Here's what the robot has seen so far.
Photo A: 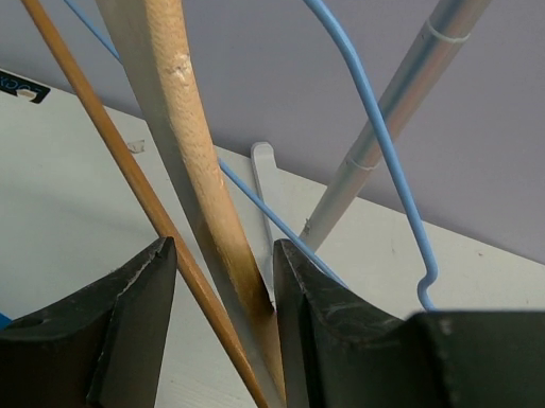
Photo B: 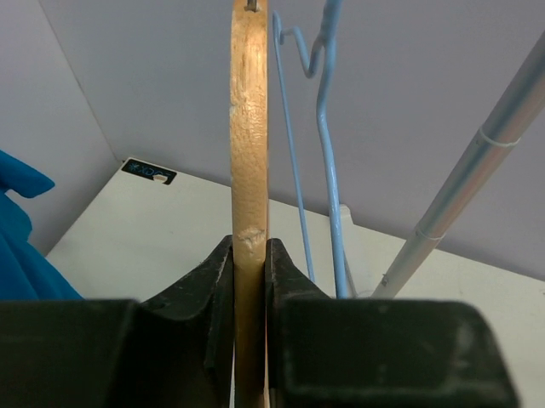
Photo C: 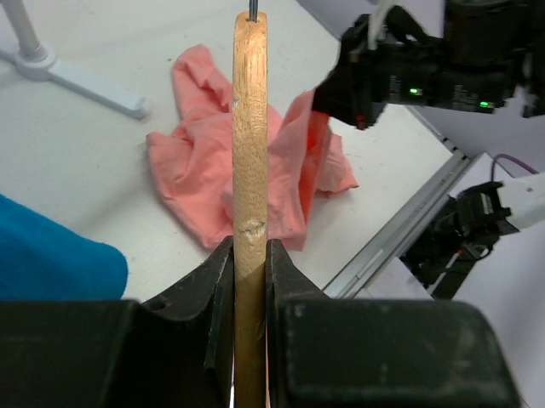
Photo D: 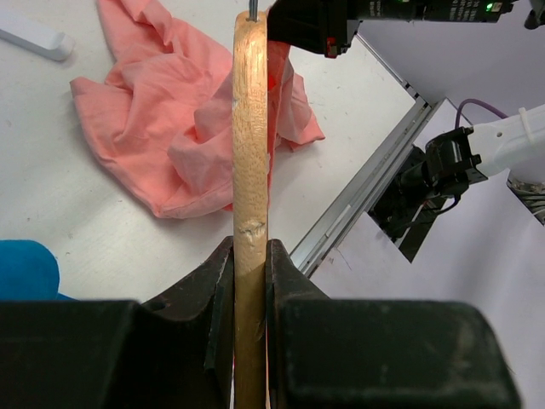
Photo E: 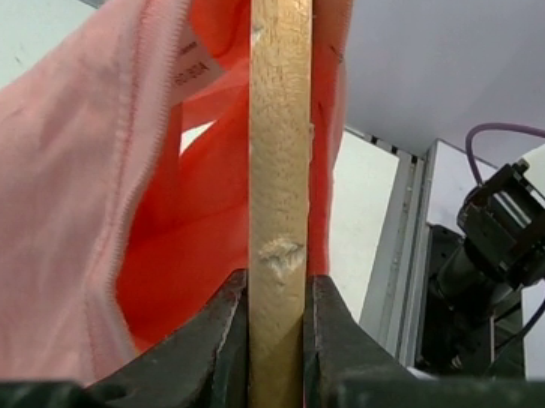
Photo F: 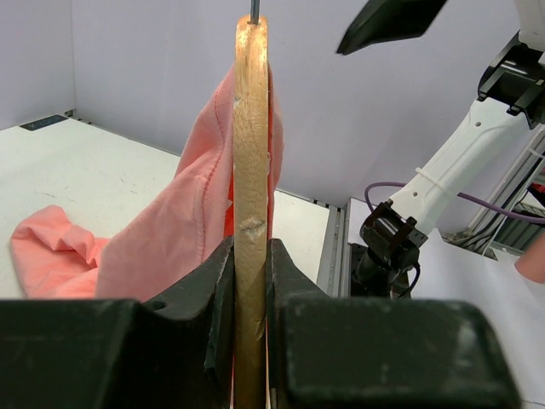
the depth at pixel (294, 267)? Around 10.7 cm.
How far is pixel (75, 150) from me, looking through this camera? Around 69.8 cm.
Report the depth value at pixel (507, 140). Around 42.9 cm.
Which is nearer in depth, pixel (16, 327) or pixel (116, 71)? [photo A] Pixel (16, 327).
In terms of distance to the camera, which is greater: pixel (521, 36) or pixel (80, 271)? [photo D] Pixel (521, 36).
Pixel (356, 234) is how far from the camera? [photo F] Around 69.8 cm.
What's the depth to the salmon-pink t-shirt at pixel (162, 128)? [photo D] Around 41.8 cm.
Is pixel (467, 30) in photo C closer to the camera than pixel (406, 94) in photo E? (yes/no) Yes.
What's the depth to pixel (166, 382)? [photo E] Around 8.1 cm.
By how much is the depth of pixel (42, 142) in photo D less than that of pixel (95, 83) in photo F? 44.5 cm.
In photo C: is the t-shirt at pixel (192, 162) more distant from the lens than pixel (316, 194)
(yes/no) No.
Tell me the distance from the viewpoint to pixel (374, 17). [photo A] Around 41.1 cm.
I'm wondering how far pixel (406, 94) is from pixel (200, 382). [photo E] Around 73.2 cm.
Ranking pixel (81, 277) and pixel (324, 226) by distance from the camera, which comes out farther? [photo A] Pixel (81, 277).
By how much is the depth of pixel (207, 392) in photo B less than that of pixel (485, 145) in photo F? 35.4 cm.
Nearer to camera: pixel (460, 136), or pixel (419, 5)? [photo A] Pixel (419, 5).
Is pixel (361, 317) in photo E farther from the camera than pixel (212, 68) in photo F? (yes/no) No.
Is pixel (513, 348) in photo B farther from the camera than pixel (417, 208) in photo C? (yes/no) No.
